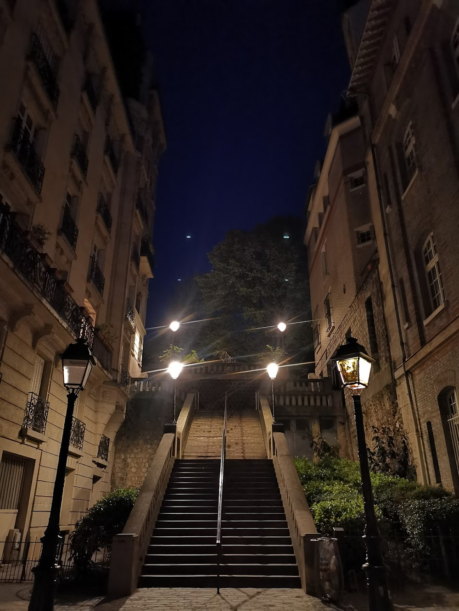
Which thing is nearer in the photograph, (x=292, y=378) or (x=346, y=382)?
(x=346, y=382)

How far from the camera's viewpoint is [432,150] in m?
12.3

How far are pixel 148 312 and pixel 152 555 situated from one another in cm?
4887

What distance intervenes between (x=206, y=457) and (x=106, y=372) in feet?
15.0

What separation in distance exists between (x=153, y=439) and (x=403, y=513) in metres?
11.9

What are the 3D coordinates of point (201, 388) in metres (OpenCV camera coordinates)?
(-1.49, 4.42, 23.30)

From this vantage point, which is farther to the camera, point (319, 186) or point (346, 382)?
point (319, 186)

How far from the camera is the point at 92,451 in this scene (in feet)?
49.8

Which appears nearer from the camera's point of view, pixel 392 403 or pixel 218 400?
pixel 392 403

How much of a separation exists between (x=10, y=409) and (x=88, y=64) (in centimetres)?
1418

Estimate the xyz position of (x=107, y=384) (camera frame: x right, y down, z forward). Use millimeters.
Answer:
(-4443, 2884, 15805)

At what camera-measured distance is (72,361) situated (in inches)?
262

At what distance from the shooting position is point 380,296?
51.7 feet

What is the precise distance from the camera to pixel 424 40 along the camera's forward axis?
513 inches

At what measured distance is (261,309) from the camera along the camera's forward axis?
113 feet

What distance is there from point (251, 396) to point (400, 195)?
12.7 m

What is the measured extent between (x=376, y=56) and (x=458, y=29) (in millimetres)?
5739

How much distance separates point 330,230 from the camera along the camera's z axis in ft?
85.0

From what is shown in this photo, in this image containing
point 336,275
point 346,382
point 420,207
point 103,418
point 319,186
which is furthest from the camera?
point 319,186

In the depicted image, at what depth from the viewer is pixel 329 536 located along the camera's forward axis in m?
8.77

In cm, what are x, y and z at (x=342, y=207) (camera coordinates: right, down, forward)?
(601, -520, 2312)

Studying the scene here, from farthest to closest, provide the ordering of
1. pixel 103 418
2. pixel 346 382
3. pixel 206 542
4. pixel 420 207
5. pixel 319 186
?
pixel 319 186
pixel 103 418
pixel 420 207
pixel 206 542
pixel 346 382

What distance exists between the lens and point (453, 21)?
472 inches
